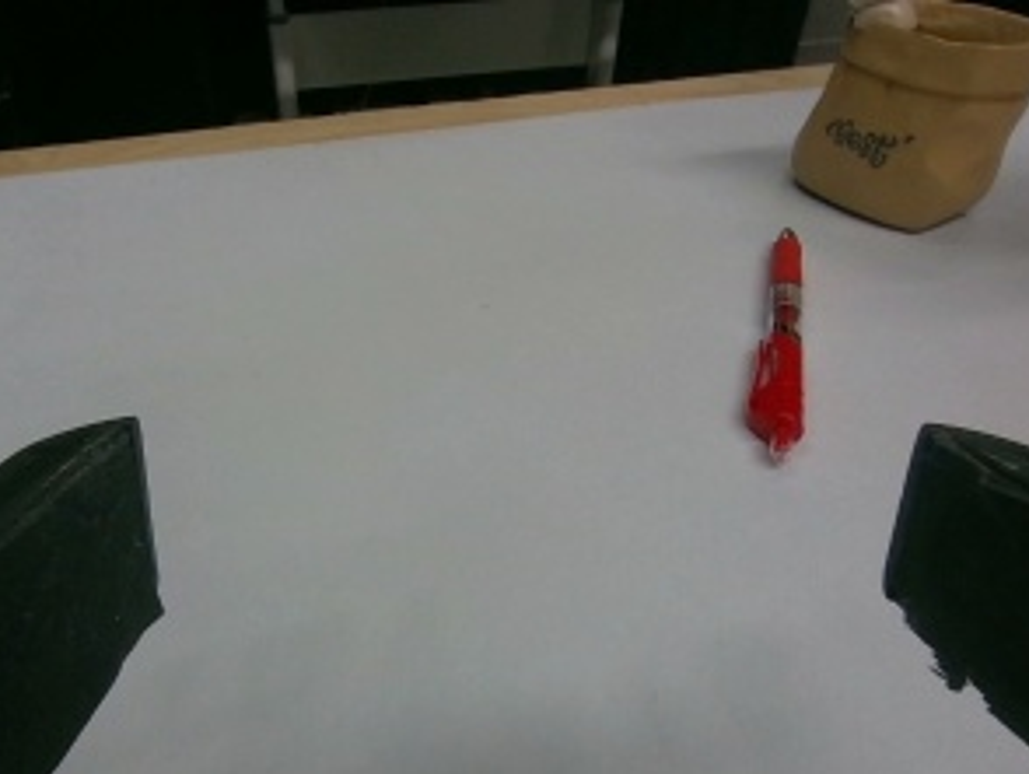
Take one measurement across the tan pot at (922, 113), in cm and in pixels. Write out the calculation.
Physical span ≈ 7.6 cm
Edge pixels: (837, 66), (1005, 145)
Apparent span = √((1005 − 837)² + (145 − 66)²) = 186 px
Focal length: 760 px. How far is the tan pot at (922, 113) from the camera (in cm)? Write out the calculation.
Distance = focal length × physical span / apparent span = 760 × 7.6 / 186 = 31.1 cm
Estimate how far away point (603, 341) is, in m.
0.267
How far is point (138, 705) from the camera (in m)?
0.162
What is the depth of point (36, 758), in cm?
6.8
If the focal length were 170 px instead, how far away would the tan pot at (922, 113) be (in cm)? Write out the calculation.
Distance = focal length × physical span / apparent span = 170 × 7.6 / 186 = 6.9 cm
